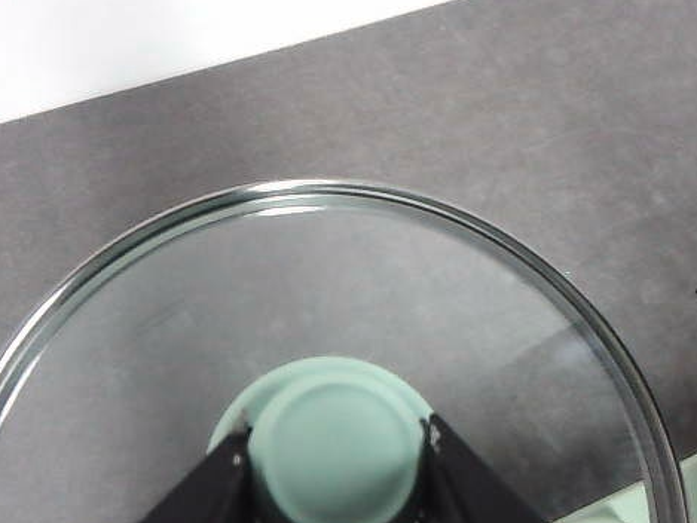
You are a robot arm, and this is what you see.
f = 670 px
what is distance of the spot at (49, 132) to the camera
Roughly 18.3in from the viewpoint.
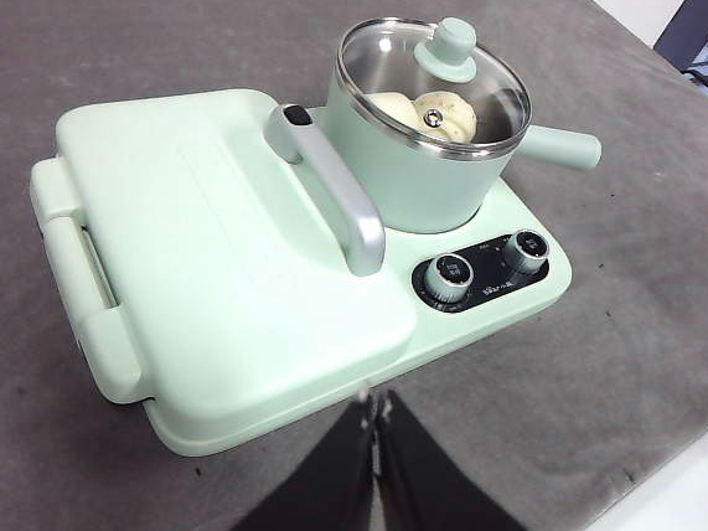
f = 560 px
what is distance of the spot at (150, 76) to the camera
Roughly 22.7in from the viewpoint.
